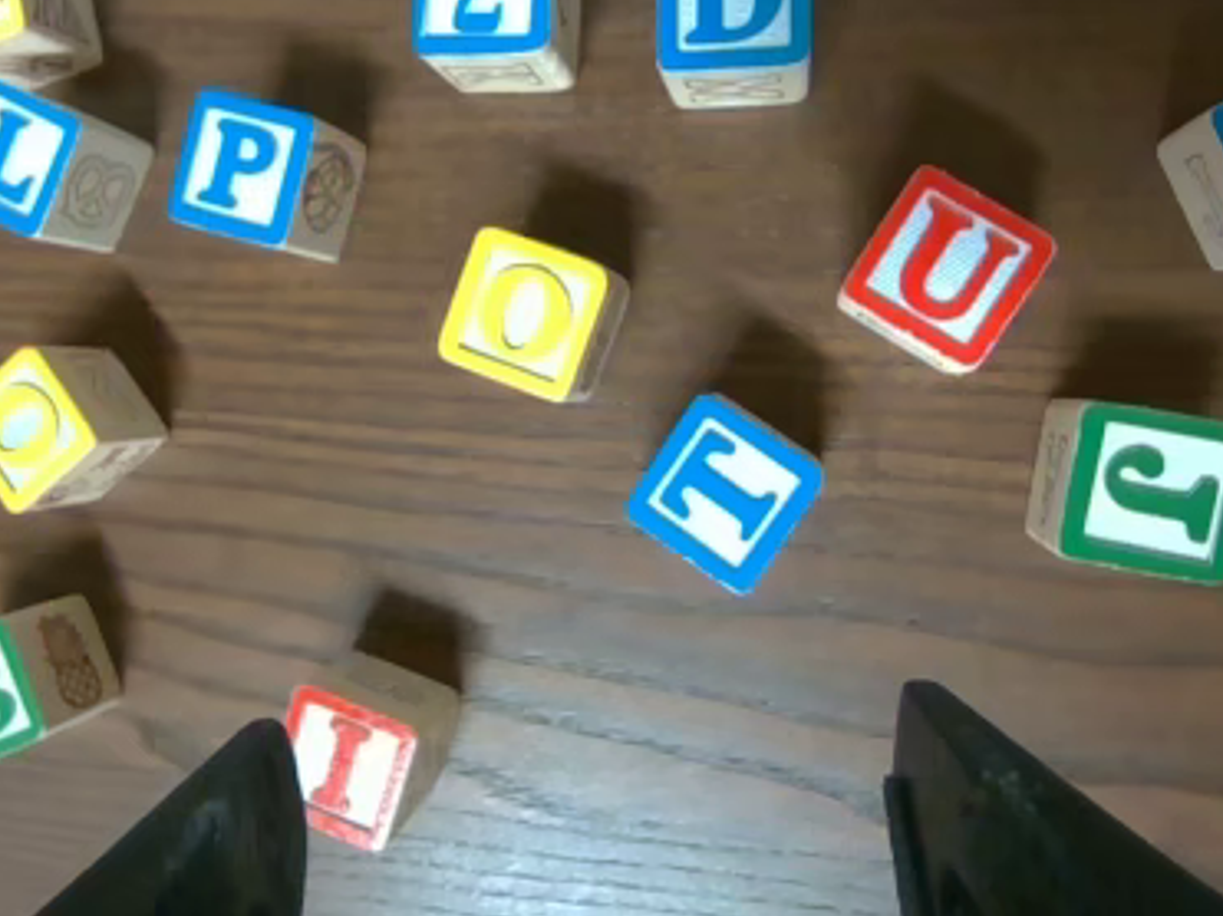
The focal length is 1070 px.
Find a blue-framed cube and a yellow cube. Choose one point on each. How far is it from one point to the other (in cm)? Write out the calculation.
Blue-framed cube: pixel (733, 479), depth ≈ 21.3 cm
Yellow cube: pixel (545, 298), depth ≈ 22.1 cm
Gap in the image plane ≈ 5.3 cm
Depth gap = 22.1 - 21.3 = 0.8 cm
Total distance = sqrt(gap in the image plane^2 + depth gap^2) = sqrt(5.3^2 + 0.8^2) = 5.4 cm
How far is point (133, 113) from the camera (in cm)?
27.4
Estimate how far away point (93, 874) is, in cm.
6.7
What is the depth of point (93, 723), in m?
0.280
